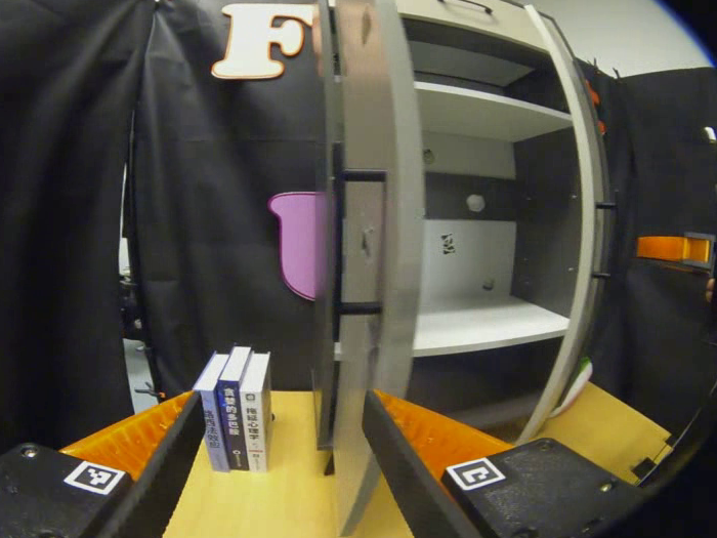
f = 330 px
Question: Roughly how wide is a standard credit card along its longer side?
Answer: A standard credit card is about 8.6 centimetres along its longer side.

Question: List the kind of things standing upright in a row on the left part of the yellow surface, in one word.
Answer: Books

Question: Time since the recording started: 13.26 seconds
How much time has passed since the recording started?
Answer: 13.26 seconds have passed since the recording started.

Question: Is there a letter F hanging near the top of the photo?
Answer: Yes, a white letter F with an orange edge hangs near the top.

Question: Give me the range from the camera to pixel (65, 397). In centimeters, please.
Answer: 42.3 cm

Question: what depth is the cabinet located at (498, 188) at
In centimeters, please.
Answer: 74.1 cm

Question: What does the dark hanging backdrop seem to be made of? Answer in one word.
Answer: Fabric

